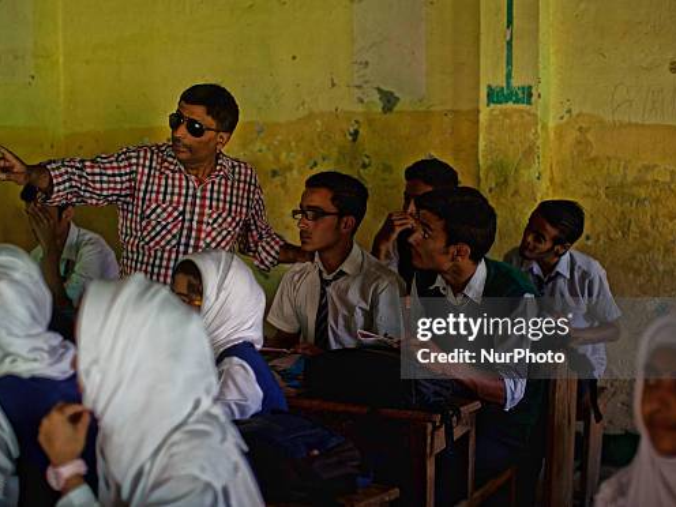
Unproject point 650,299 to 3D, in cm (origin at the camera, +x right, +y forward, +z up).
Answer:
(141, 493, -21)

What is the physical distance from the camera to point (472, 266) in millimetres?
3716

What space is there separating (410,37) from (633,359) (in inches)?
73.2

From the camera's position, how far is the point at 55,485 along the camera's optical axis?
2175 millimetres

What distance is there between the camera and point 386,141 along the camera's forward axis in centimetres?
538

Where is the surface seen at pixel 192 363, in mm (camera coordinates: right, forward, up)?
(-295, 2212, -223)

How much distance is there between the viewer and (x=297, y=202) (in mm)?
5650

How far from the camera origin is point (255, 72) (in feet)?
18.8

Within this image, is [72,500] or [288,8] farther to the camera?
[288,8]

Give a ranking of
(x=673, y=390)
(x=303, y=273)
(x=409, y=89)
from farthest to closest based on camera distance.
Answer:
(x=409, y=89) > (x=303, y=273) > (x=673, y=390)

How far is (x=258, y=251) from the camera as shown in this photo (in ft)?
15.0

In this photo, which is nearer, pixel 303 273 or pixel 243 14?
pixel 303 273

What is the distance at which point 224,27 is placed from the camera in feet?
19.0

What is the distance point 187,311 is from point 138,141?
13.0ft

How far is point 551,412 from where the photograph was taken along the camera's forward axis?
3490 mm

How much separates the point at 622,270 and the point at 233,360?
102 inches

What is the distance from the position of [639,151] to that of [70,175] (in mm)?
2499

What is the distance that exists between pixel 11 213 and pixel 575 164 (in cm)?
328

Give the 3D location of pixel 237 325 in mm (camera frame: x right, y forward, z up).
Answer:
(-278, 3013, -198)

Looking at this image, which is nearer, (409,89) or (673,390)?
(673,390)

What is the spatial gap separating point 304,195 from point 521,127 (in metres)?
1.17

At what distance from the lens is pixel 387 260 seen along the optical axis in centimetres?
471

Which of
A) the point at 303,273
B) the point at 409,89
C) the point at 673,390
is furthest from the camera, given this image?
the point at 409,89
